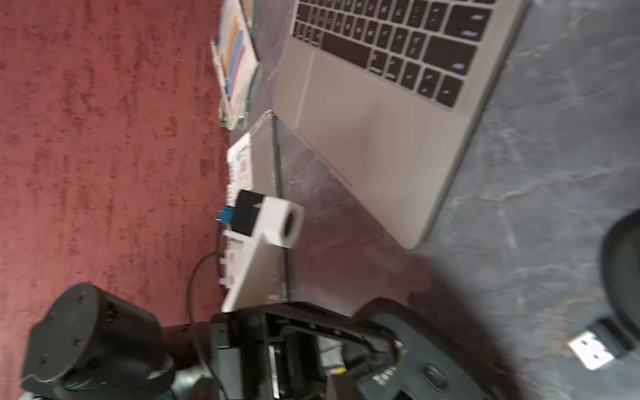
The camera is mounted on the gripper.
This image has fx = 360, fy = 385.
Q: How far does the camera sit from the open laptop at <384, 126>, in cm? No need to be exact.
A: The depth is 29 centimetres.
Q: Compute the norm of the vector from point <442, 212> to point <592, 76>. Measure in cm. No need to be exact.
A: approx 10 centimetres
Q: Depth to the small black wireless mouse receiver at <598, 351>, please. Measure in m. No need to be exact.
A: 0.18 metres, roughly.
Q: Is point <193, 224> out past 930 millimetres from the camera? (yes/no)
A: No
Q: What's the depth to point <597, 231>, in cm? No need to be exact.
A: Maybe 18 centimetres.
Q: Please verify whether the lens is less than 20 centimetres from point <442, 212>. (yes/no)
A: No
